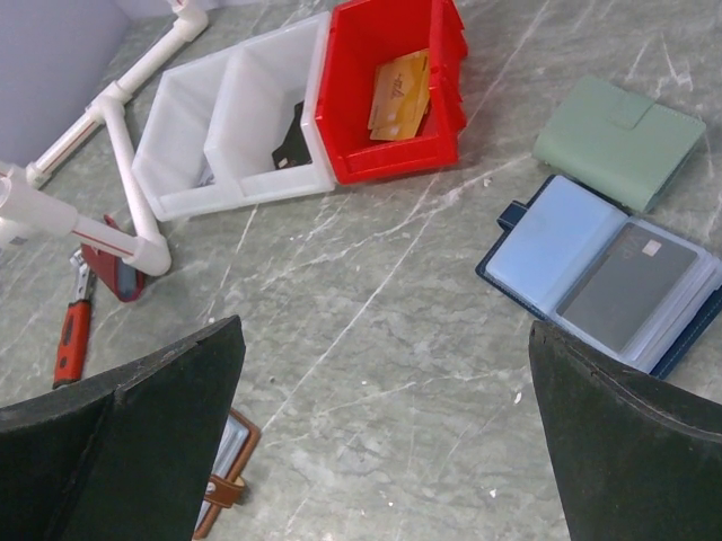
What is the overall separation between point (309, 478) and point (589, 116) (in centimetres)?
36.7

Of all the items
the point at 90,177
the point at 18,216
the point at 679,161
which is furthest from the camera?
the point at 90,177

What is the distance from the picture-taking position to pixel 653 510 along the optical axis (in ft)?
0.23

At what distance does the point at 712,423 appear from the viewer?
0.07 m

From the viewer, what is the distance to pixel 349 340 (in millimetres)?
437

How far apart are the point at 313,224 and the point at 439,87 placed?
7.55 inches

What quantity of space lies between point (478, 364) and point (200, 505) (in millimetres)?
281

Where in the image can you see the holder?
[220,473]

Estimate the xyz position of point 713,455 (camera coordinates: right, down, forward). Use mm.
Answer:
(44, 23, 57)

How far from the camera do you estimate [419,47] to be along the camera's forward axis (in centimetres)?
51.8

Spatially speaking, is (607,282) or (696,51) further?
(696,51)

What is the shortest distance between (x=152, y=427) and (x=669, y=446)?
0.09m

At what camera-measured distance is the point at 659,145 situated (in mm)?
331

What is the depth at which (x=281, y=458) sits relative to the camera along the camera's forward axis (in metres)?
0.43

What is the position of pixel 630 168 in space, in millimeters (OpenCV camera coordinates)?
(196, -74, 340)

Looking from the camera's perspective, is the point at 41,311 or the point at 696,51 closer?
the point at 696,51

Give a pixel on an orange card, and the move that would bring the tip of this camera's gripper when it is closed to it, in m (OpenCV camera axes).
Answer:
(398, 96), offset (0.033, -0.200, 0.359)

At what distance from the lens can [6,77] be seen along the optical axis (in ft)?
2.65

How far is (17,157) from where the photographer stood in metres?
0.84
